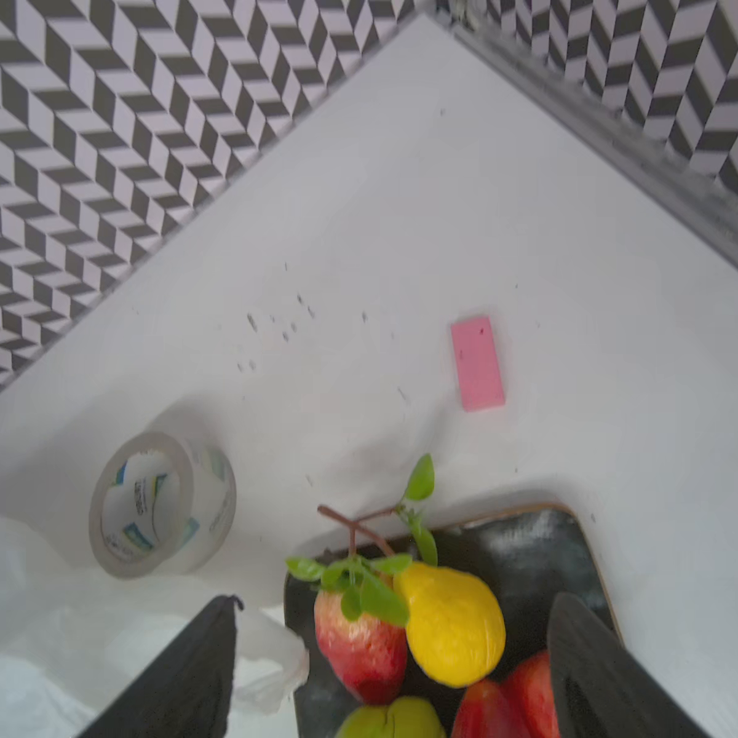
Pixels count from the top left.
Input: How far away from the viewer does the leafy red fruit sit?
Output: 22.5 centimetres.
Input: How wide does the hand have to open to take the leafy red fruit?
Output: 5.4 centimetres.
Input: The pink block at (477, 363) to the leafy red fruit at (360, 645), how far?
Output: 18.0 centimetres.
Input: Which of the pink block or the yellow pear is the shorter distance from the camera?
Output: The yellow pear.
